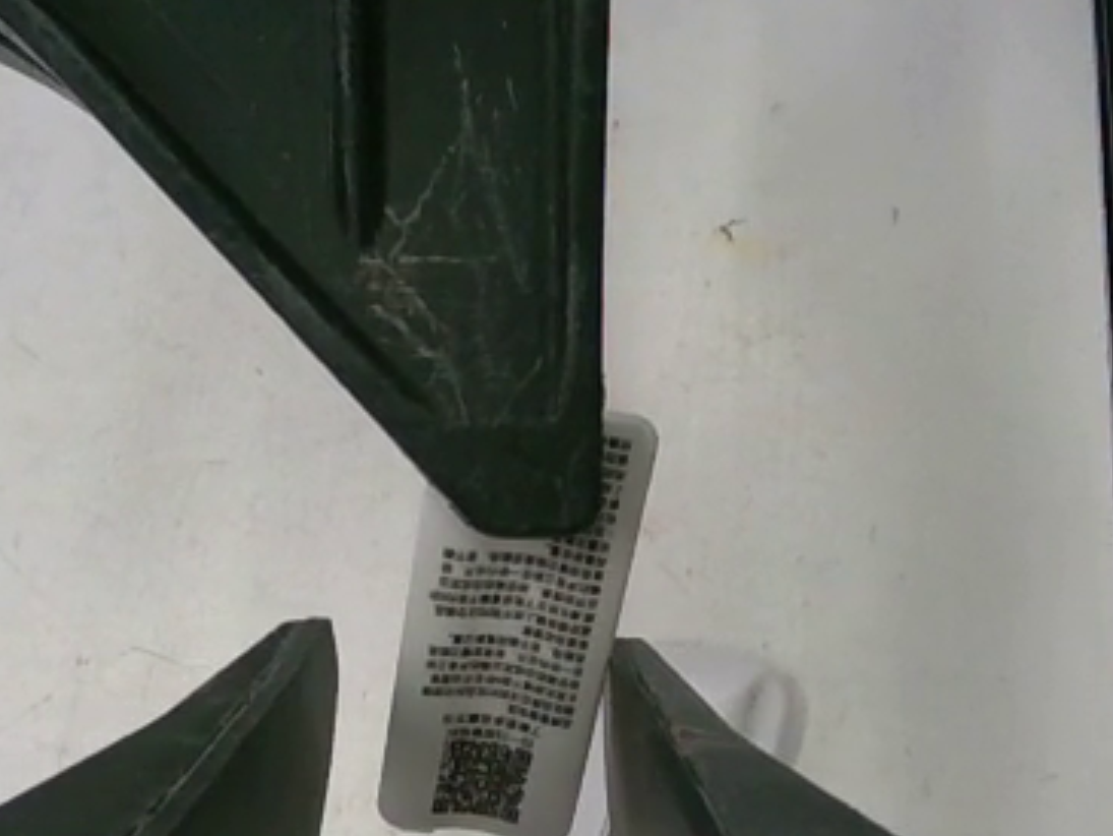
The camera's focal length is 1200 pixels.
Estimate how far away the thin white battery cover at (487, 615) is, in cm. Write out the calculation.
True span ≈ 2.3 cm
Edges: (410, 598), (609, 642)
Span in the image = √((609 − 410)² + (642 − 598)²) = 204 px
Distance = focal length × true span ÷ span in the image = 1200 × 2.3 ÷ 204 = 13.5 cm
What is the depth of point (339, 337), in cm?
11.5
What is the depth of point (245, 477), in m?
0.405
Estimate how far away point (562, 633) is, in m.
0.135
